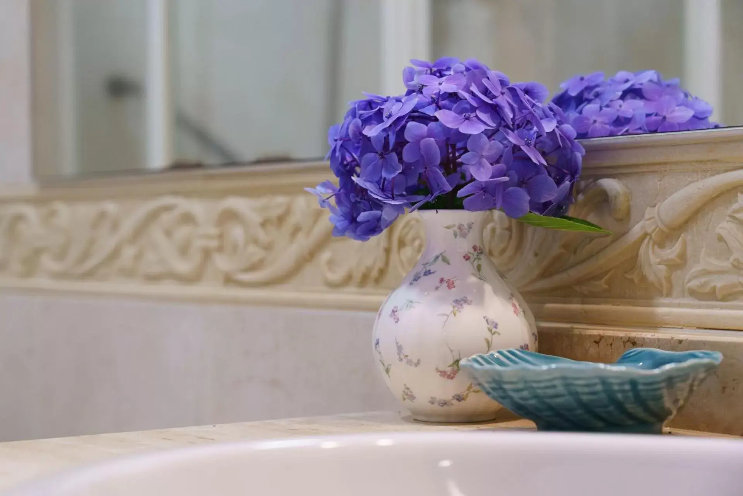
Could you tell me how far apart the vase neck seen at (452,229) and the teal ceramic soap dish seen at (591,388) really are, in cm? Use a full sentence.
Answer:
The vase neck seen at (452,229) and the teal ceramic soap dish seen at (591,388) are 16.3 cm apart.
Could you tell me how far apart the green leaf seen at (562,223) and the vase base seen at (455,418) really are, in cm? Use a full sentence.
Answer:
The green leaf seen at (562,223) and the vase base seen at (455,418) are 14.2 cm apart.
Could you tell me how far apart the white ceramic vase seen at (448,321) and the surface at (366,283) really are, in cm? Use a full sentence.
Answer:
The white ceramic vase seen at (448,321) and the surface at (366,283) are 21.8 cm apart.
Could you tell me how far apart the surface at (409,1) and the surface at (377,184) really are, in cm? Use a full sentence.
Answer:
The surface at (409,1) and the surface at (377,184) are 25.9 cm apart.
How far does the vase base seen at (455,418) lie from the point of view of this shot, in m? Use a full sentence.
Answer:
The camera is separated from the vase base seen at (455,418) by 0.832 m.
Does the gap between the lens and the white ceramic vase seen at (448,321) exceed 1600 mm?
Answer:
nope
